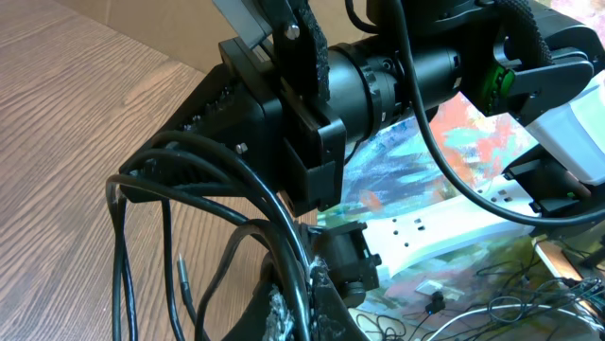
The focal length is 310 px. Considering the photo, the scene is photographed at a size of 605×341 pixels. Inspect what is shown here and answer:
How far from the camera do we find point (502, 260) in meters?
1.33

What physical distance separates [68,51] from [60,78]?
9.5 cm

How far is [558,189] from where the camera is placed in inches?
13.66

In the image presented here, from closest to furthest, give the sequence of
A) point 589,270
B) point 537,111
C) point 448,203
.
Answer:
point 537,111 → point 448,203 → point 589,270

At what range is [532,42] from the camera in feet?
0.56

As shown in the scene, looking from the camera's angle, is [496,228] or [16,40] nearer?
[496,228]

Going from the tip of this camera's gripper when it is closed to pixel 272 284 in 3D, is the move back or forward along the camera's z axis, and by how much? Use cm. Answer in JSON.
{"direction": "back", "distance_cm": 1.8}

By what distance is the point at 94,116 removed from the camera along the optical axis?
1.724 ft

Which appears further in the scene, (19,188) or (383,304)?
(383,304)

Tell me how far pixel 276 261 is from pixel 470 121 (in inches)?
38.95

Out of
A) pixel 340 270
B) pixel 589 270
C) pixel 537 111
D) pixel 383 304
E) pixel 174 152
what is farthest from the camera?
pixel 383 304

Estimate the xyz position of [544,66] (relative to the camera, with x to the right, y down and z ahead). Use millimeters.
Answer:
(138, -60, 175)

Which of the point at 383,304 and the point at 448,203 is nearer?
the point at 448,203

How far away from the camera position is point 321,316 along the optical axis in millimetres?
64

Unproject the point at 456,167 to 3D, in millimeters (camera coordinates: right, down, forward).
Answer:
(510, -12, 1022)

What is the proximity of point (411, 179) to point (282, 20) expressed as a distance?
1.01 metres

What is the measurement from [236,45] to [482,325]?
4.692 feet

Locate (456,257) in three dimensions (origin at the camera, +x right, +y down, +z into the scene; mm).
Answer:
(672, 379, 1345)

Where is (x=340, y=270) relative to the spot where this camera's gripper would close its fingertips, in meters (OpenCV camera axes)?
(0.043, 0.079, 0.254)

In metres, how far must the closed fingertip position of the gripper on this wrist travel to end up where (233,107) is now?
0.09

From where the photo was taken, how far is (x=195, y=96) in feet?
0.53

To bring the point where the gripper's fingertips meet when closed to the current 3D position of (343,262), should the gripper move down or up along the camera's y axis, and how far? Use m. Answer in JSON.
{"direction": "down", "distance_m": 0.072}

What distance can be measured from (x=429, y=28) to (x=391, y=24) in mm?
20

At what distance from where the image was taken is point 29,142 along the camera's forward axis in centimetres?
43.4

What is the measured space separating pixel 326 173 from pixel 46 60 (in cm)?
66.4

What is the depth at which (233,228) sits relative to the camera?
1.672ft

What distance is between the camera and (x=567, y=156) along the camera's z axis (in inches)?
10.89
